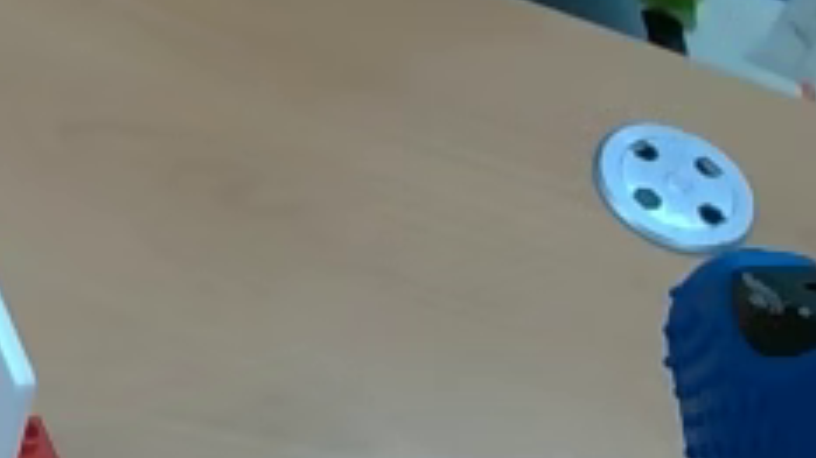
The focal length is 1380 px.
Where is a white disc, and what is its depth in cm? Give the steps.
Pixel: (677, 194)
Opposite edges: (597, 150), (748, 225)
Size in the image = sqrt((748 - 597)**2 + (225 - 150)**2) = 169 px
True size ~ 7.8 cm
Depth = focal length * true size / size in the image = 1380 * 7.8 / 169 = 63.7 cm
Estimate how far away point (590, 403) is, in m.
0.541
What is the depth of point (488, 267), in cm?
57.4
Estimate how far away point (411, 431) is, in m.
0.508
